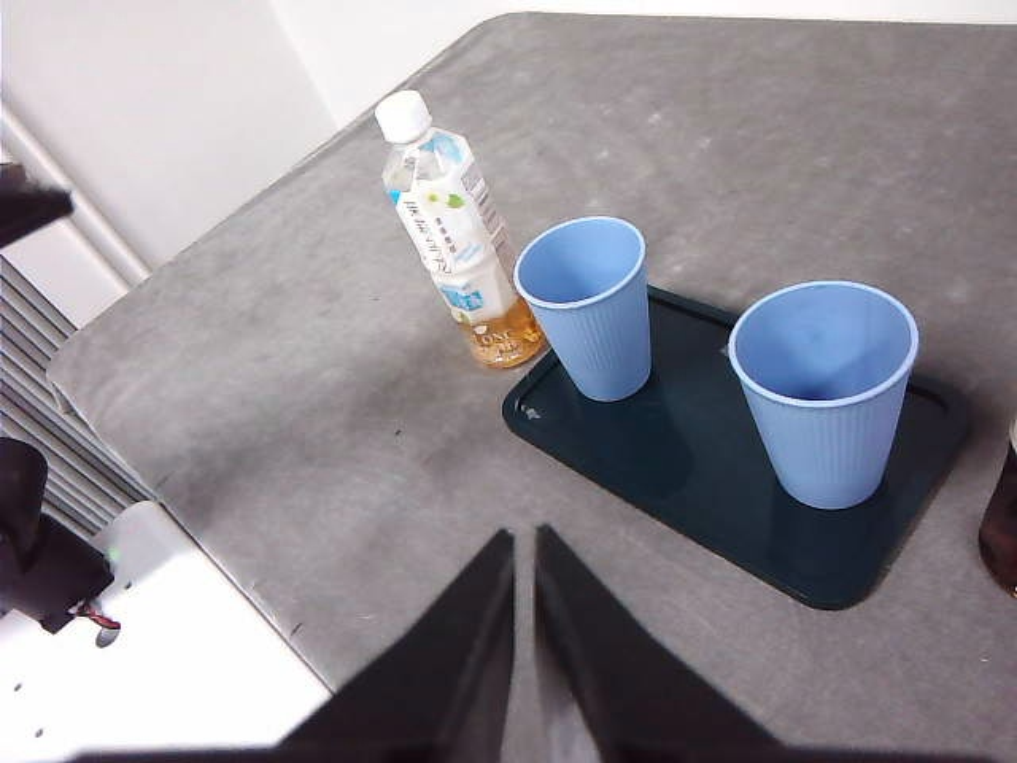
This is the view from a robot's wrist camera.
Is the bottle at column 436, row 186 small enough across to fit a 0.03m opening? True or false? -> False
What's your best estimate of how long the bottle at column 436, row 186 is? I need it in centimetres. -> 21.1cm
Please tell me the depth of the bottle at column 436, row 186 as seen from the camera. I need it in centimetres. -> 43.9cm
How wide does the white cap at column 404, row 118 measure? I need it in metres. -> 0.029m
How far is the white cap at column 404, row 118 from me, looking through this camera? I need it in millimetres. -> 425mm
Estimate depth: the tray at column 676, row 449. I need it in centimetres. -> 45.4cm
